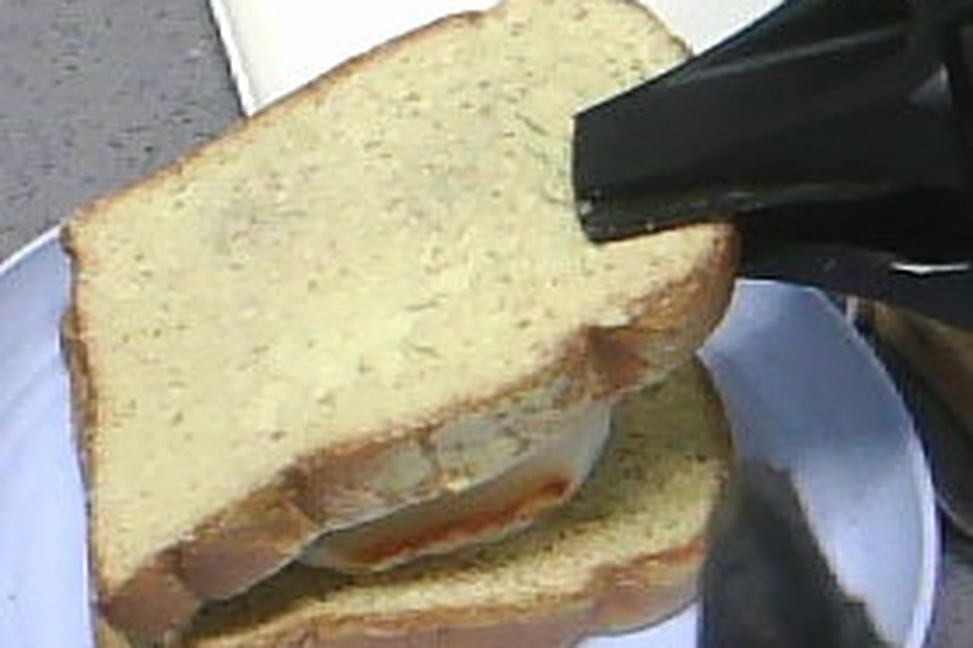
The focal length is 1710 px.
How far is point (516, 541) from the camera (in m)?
0.35
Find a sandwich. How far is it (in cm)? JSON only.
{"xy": [400, 425], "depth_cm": 31.6}
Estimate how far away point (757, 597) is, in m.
0.11
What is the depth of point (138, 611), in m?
0.33
